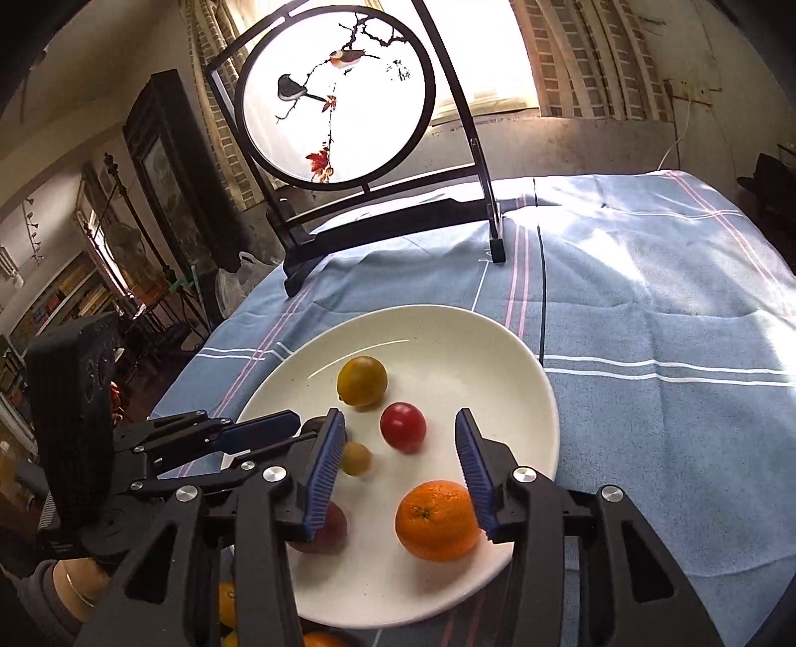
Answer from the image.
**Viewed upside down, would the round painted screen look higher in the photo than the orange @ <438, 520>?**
no

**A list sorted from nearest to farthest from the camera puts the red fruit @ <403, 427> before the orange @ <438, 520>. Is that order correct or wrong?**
wrong

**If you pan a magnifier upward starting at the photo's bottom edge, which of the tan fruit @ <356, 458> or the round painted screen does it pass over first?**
the tan fruit

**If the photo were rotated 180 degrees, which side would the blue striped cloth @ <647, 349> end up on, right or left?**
left

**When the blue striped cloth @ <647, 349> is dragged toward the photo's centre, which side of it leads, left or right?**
left

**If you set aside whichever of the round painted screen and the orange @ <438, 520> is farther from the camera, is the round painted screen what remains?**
no

